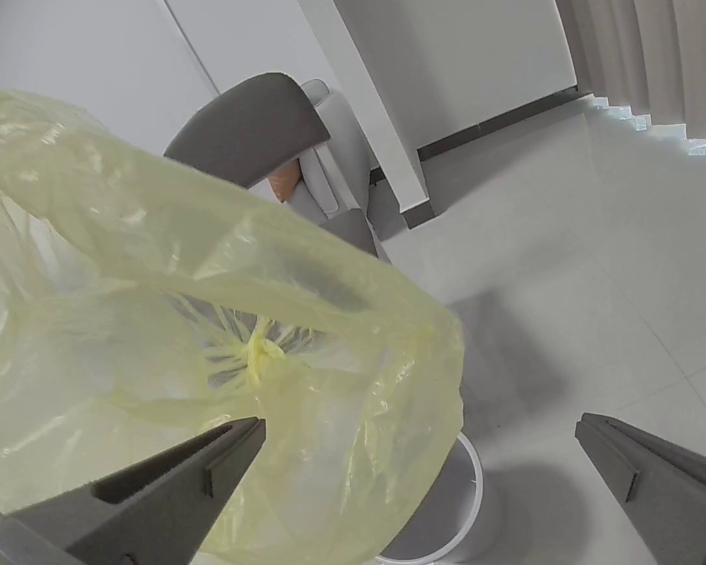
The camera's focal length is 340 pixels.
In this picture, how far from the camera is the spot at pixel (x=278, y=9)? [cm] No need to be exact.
152 cm
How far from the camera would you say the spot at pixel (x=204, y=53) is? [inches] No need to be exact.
67 in
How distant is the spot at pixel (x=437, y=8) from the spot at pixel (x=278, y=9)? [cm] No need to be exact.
87 cm
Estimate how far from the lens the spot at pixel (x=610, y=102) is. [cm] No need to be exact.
128 cm
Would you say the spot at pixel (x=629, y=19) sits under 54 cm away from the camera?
no
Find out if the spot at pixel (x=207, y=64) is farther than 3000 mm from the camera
no
